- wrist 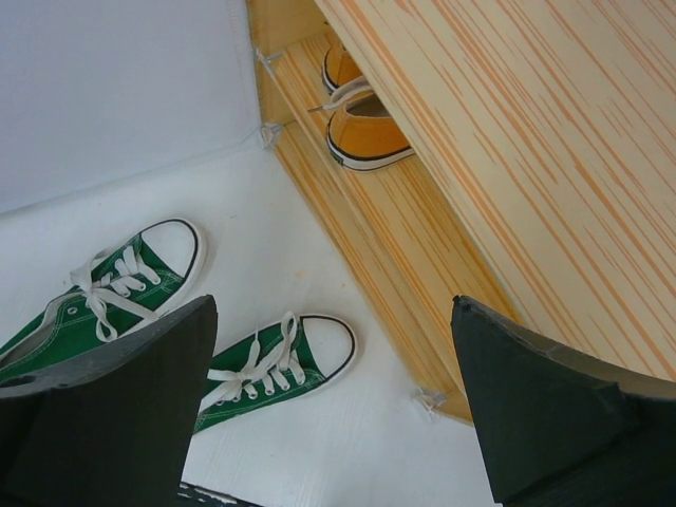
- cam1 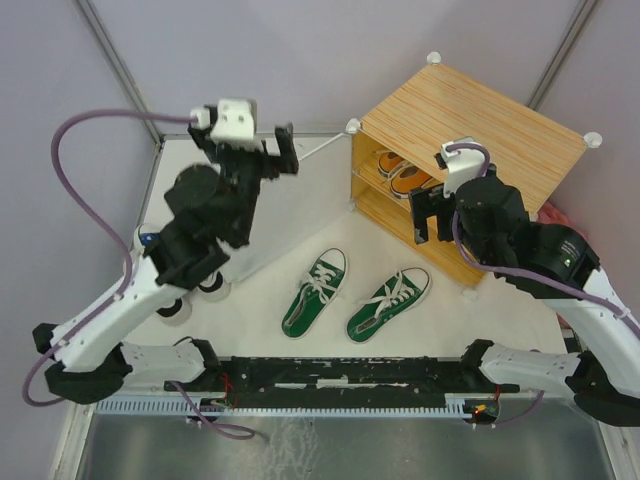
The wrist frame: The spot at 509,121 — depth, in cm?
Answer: about 23.1 cm
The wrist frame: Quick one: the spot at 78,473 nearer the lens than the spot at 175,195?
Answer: yes
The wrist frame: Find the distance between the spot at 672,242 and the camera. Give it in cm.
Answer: about 22.2 cm
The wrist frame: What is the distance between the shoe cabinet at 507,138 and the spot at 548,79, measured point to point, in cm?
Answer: about 5.1 cm
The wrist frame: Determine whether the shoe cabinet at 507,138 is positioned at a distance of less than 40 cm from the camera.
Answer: yes
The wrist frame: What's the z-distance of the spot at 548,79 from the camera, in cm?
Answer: about 24.1 cm
